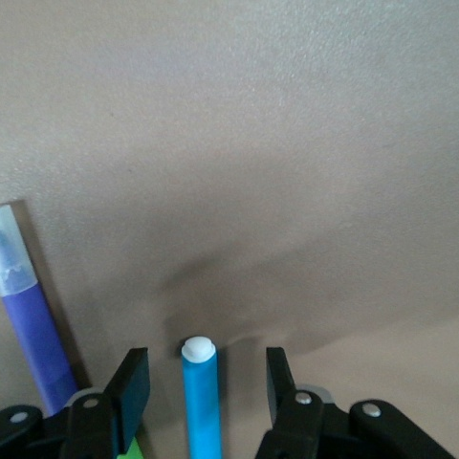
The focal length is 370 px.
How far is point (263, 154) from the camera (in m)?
0.149
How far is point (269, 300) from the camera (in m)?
0.167
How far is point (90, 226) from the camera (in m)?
0.156
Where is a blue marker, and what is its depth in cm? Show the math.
Pixel: (200, 359)
Edge pixels: (185, 399), (218, 397)
Size in pixels = √((218 − 185)² + (399 − 397)²) = 33 px
Real size ≈ 1.5 cm
Depth = focal length × real size ÷ size in pixels = 370 × 1.5 ÷ 33 = 16.8 cm
